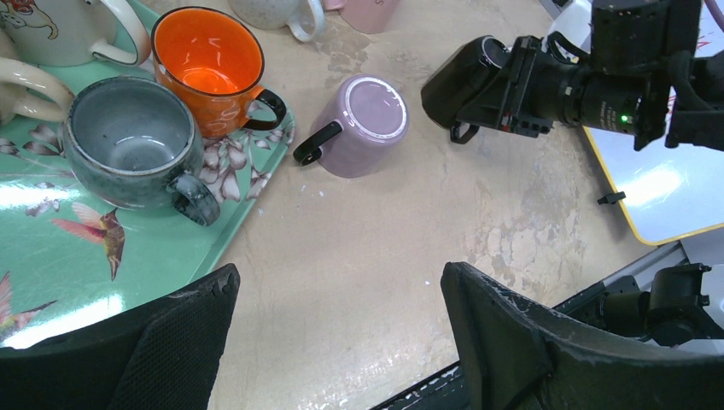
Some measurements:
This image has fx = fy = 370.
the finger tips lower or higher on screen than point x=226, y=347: higher
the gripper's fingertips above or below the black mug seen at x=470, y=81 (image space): below
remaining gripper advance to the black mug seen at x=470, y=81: 0.33 metres
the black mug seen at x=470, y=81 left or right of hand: right
